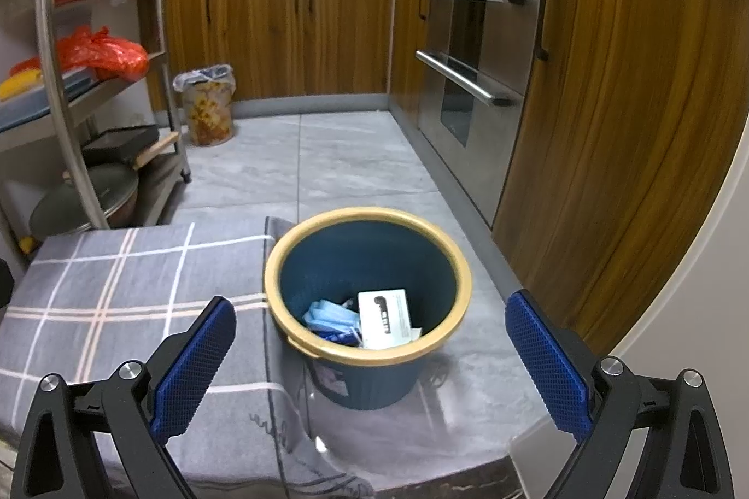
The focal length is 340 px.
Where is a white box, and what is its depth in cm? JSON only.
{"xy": [385, 317], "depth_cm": 47.2}
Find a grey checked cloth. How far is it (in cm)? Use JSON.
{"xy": [96, 302], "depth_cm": 35.4}
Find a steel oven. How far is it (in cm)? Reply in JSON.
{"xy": [487, 100], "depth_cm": 60.7}
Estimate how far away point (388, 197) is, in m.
1.026
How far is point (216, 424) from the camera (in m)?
0.256
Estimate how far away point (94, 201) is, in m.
0.463
